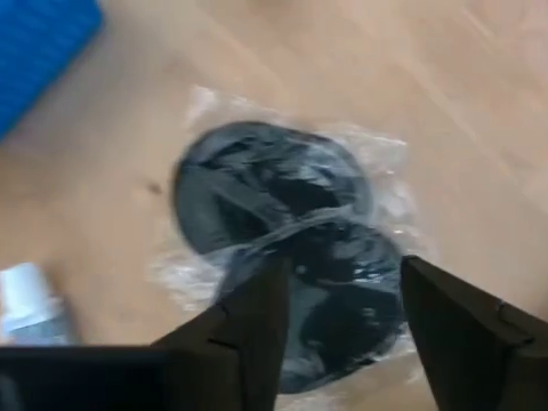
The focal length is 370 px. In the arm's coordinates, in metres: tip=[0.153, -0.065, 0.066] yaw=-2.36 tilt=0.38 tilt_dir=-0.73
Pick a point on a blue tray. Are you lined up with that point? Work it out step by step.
Blue tray: pixel (11, 39)
Where the gripper would land: (334, 247)
Error right in the picture ≈ -0.128 m
Error up in the picture ≈ 0.085 m
Picture right, in the arm's axes = (cos(yaw), sin(yaw)) = (cos(-2.36), sin(-2.36)) = (-0.710, -0.704)
Picture up, in the arm's axes = (-sin(yaw), cos(yaw)) = (0.704, -0.710)
Move = error right × picture right + error up × picture up = -0.128 × (-0.710, -0.704) + 0.085 × (0.704, -0.710) = (0.151, 0.030) m
Goal = tip + move = (0.153, -0.065) + (0.151, 0.030) = (0.304, -0.035) m
Length of the move = √(0.151² + 0.030²) = 0.154 m
Lined up (within 0.02 m)? 0.154 ≥ 0.02, so no
